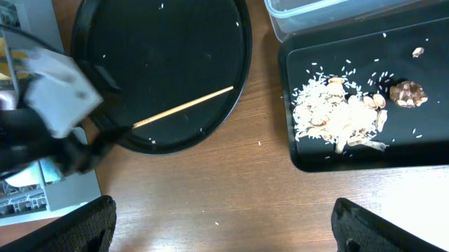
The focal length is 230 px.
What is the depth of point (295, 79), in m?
0.343
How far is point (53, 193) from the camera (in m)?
0.397
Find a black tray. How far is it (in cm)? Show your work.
Location: (356, 43)
Opposite edges: (363, 21), (371, 168)
Size in pixels = sqrt((371 - 363)^2 + (168 - 21)^2) = 147 px
Actual size ≈ 19.9 cm
Distance from the camera = focal length * actual size / size in pixels = 230 * 19.9 / 147 = 31.1 cm
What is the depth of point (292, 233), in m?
0.362
